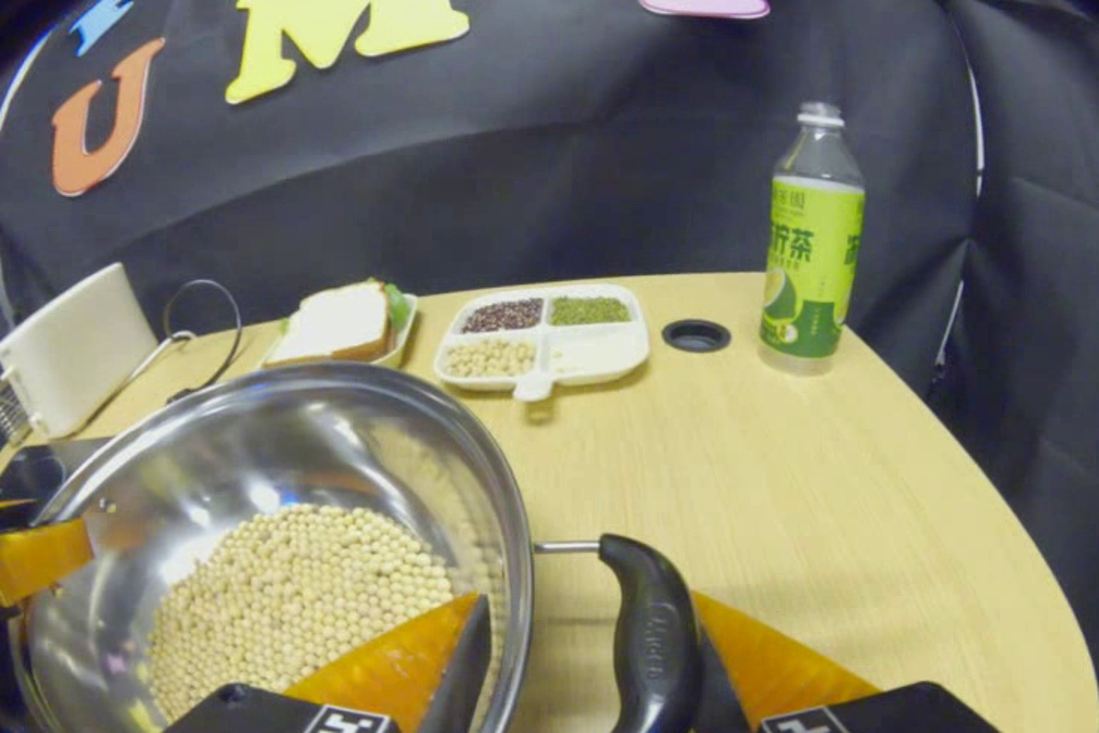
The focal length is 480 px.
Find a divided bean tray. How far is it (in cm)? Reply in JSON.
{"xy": [581, 355], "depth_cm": 34.0}
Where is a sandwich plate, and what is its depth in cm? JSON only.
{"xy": [402, 332], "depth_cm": 40.3}
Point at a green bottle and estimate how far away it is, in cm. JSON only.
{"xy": [819, 176], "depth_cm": 23.0}
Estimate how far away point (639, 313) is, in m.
0.383
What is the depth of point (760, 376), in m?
0.320
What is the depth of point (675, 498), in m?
0.236
